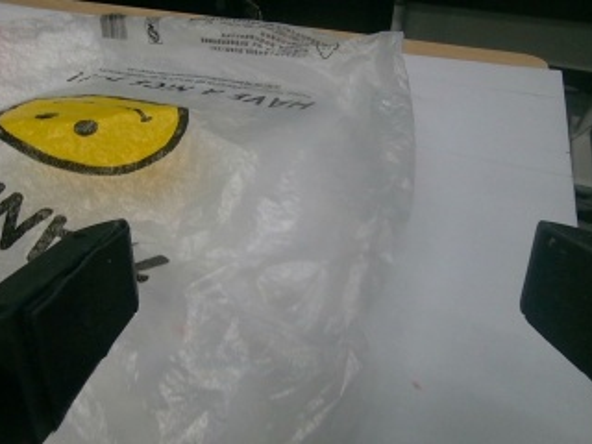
Q: what is distance between the spot at pixel (515,250) and the spot at pixel (117,54)
(in centimeters) Return JSON.
A: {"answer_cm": 33.5}
Q: Is it the case that the spot at pixel (485,383) lies farther from the camera than the spot at pixel (515,250)? Return JSON.
A: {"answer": false}
Q: I'd like the distance from the camera to the spot at pixel (296,128). (in centimeters) Return JSON.
A: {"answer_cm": 24.1}
Q: delta depth the spot at pixel (117,54) vs the spot at pixel (73,419)? (in centimeters) Return JSON.
A: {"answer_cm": 20.9}
